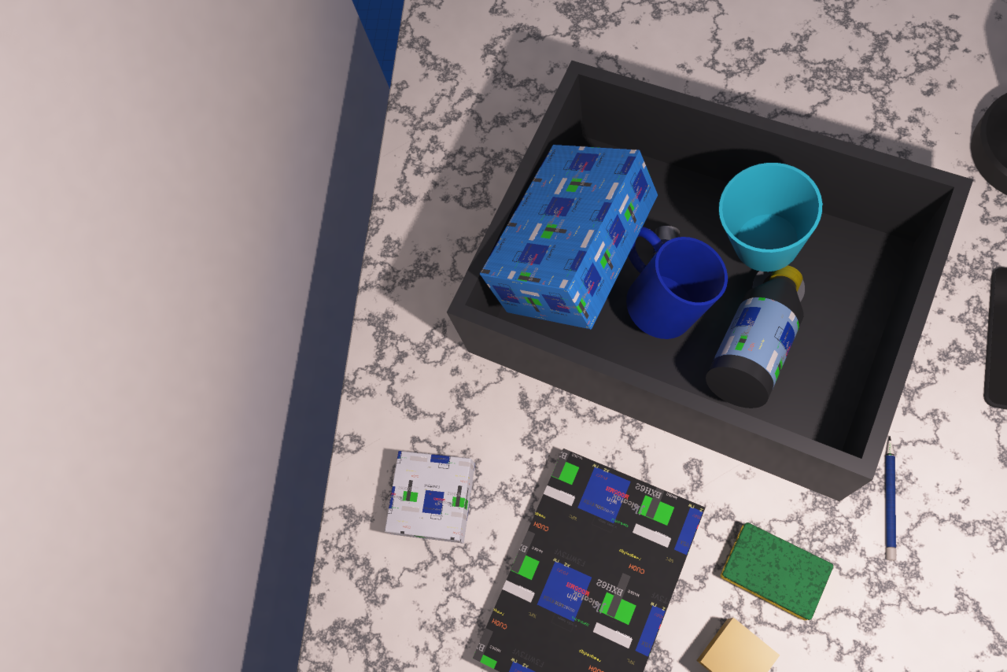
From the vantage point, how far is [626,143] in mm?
969

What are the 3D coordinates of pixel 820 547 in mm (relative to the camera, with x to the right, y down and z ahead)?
(300, 200, 817)

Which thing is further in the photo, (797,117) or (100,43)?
(797,117)

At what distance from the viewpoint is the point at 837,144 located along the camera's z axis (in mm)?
821

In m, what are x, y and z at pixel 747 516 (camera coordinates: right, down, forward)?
(0.236, 0.175, 0.835)

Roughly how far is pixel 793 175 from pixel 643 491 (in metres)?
0.332

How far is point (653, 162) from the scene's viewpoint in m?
0.972

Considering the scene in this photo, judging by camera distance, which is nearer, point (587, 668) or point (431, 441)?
point (587, 668)

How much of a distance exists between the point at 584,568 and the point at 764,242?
14.53 inches

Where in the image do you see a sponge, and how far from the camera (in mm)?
[777, 571], 790 mm

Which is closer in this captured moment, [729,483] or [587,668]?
[587,668]

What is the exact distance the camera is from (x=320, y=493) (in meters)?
1.174

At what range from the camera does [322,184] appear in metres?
1.128

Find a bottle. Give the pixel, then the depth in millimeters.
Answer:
(758,341), 795 millimeters

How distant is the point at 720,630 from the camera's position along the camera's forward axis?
78.9 cm

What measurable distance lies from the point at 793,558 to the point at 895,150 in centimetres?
46.1

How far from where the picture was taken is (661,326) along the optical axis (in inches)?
33.30

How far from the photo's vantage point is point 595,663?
0.789 m

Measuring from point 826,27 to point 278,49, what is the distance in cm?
63.2
